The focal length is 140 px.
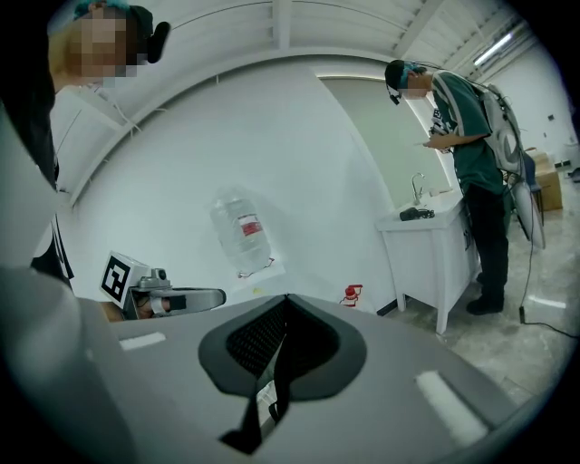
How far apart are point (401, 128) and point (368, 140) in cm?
70.8

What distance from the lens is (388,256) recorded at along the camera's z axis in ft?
3.110

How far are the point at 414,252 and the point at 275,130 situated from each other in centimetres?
131.0

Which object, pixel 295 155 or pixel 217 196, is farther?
pixel 295 155

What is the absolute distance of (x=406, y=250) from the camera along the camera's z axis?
0.754m

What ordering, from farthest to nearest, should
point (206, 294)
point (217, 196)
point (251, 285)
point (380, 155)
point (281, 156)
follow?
point (380, 155), point (281, 156), point (217, 196), point (251, 285), point (206, 294)

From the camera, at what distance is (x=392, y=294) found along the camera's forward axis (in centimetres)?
95.6

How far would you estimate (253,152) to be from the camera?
0.916 meters

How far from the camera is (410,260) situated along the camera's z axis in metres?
0.733

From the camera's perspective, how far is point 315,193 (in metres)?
0.936

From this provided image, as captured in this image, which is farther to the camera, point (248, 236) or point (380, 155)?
point (380, 155)

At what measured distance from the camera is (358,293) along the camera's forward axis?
2.647 ft

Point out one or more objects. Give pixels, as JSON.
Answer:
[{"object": "black strap", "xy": [246, 438]}]

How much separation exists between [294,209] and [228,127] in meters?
0.870

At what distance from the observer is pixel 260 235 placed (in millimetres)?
739

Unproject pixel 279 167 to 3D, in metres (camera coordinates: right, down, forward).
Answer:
(-0.065, -0.447, 0.925)

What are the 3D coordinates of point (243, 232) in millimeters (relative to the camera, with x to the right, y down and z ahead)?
(-229, 12, 672)

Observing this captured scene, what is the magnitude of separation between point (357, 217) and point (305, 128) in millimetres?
811
